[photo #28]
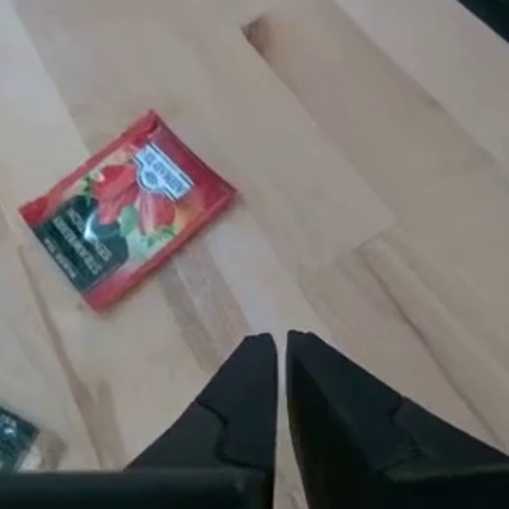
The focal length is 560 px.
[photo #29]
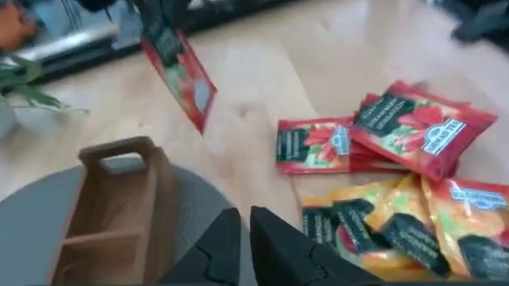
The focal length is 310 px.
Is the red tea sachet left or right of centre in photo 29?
right

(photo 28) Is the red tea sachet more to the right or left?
left

